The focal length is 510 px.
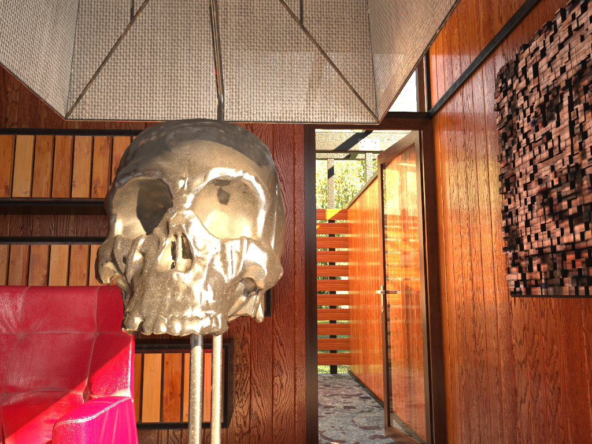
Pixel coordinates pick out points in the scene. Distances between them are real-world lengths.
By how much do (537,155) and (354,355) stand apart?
4.32 m

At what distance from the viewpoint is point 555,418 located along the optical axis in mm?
1692

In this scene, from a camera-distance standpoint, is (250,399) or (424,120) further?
(424,120)

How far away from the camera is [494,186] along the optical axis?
2.16 m

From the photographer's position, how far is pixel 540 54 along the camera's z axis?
5.43 feet

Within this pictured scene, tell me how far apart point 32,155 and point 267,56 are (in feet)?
7.77

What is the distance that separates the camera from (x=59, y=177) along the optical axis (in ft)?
8.22

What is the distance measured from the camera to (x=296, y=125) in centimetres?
293

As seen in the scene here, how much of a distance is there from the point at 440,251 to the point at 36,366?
2.04 meters

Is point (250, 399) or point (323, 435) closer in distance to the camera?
point (250, 399)

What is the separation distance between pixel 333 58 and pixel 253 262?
0.30 metres

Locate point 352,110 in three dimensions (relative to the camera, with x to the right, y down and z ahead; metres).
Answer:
(0.06, -0.11, 0.52)

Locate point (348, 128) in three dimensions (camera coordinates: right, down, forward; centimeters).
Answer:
(30, -54, 294)

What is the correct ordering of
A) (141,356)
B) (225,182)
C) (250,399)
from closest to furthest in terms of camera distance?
1. (225,182)
2. (141,356)
3. (250,399)

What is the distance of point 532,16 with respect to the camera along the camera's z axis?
184 centimetres

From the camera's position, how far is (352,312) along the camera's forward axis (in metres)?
5.82

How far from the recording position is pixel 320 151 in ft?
17.2

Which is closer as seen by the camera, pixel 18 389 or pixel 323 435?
pixel 18 389

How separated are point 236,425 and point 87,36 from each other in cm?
251

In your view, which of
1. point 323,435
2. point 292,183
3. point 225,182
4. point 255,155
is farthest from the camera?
point 323,435

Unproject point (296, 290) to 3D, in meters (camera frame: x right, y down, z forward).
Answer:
(0.00, 0.37, 2.80)

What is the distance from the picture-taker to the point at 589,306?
1513 millimetres

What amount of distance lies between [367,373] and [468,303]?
268 cm
